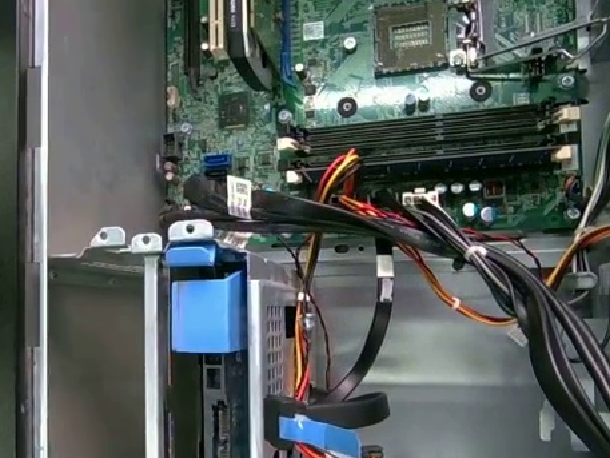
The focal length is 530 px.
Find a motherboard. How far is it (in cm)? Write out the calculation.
Position in the image: (439, 72)
Opposite edges: (167, 100), (581, 100)
Apparent span = 581 − 167 = 414 px
True span ≈ 24.1 cm
Depth = focal length × true span / apparent span = 530 × 24.1 / 414 = 30.9 cm
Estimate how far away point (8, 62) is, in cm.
20.0
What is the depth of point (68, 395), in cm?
24.3
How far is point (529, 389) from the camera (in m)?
0.30
